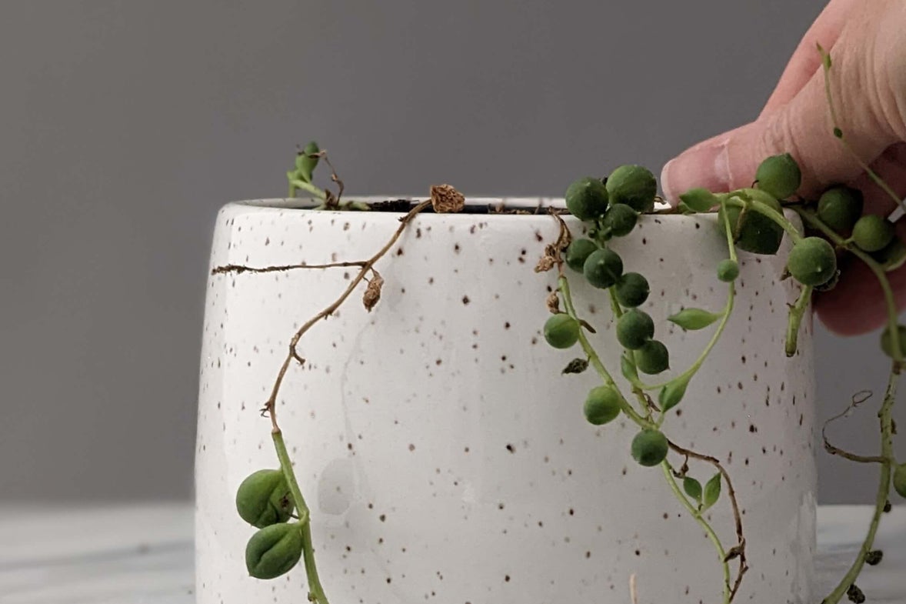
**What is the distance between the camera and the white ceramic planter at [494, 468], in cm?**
38.8 centimeters.

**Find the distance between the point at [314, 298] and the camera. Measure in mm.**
396 millimeters.

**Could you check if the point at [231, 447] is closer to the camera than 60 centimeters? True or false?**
True.

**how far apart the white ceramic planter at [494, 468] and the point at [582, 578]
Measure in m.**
0.026 meters.

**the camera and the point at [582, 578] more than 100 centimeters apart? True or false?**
False.

